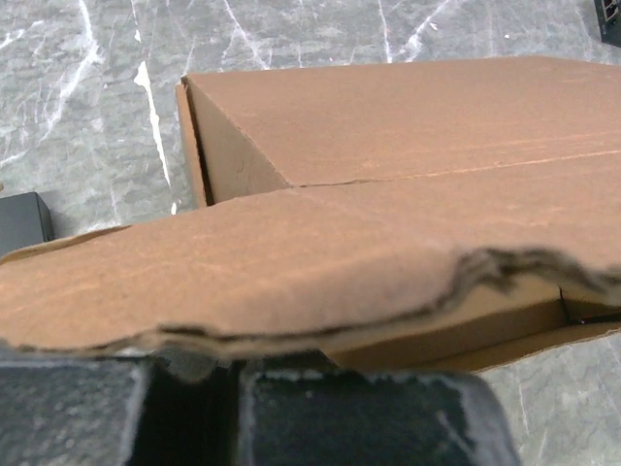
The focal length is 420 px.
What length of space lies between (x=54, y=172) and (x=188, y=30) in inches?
5.92

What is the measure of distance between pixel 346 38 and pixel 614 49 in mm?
291

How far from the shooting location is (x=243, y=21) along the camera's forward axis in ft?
1.090

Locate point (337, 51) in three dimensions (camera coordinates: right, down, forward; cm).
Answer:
(2.1, -14.9, 34.8)

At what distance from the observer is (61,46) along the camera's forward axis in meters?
0.281

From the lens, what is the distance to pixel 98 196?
9.97 inches

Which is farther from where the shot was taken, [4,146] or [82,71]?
[82,71]

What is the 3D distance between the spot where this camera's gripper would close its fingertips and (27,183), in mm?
188

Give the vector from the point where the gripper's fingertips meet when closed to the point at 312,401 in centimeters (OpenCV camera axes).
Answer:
(2.0, -0.5, -11.6)

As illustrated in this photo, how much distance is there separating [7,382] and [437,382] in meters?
0.034

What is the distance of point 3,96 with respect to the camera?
10.11 inches

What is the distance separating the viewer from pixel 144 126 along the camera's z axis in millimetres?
278

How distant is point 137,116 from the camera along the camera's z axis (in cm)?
27.9

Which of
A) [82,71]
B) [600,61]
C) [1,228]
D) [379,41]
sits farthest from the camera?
[600,61]

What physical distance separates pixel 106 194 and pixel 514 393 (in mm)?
297

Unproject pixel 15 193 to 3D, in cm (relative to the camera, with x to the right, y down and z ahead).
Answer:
(-18.1, -2.4, 23.9)

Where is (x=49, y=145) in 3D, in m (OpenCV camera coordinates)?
(-0.169, -0.057, 0.255)

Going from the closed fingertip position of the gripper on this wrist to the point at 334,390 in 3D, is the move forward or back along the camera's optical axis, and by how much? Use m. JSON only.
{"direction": "back", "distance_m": 0.115}

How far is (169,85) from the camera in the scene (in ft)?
0.964

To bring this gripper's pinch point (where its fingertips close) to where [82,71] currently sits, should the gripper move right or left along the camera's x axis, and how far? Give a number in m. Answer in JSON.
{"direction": "left", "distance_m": 0.139}

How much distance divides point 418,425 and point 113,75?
0.319 metres

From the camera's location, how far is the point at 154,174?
10.58 inches

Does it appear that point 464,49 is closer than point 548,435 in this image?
No

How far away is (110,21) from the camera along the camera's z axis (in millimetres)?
298

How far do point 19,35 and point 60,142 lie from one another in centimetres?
9.1

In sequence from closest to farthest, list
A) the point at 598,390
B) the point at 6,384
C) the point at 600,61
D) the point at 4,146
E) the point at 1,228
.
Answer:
the point at 6,384, the point at 1,228, the point at 4,146, the point at 598,390, the point at 600,61
